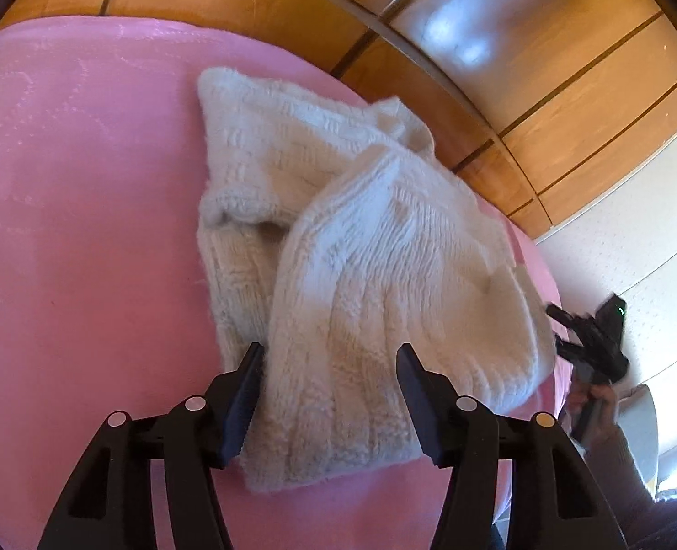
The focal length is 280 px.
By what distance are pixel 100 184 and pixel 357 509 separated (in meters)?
0.204

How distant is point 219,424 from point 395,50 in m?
0.499

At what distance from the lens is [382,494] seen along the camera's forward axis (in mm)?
112

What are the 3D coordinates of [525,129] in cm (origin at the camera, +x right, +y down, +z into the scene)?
(45.5, -35.6, 50.7)

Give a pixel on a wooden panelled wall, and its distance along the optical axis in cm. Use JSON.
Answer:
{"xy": [492, 89], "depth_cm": 41.1}

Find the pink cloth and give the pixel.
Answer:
(81, 248)

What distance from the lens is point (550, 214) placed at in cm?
89.3

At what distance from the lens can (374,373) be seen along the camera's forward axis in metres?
0.121

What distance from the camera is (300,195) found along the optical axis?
0.506ft

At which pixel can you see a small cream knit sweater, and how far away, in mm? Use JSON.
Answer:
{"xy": [359, 276], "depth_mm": 146}

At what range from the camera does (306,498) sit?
0.092 meters

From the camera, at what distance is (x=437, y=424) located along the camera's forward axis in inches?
2.77

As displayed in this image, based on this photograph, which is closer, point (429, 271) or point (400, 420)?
point (400, 420)

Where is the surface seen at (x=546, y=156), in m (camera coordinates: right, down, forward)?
(0.600, -0.346, 0.598)

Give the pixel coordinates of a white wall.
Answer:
[629, 258]

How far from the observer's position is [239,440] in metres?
0.072

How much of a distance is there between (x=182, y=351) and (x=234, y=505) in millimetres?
65

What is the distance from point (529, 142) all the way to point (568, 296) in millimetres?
780

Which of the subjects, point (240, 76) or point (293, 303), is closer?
point (293, 303)

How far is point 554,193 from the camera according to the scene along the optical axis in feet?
2.515

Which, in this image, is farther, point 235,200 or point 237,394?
point 235,200
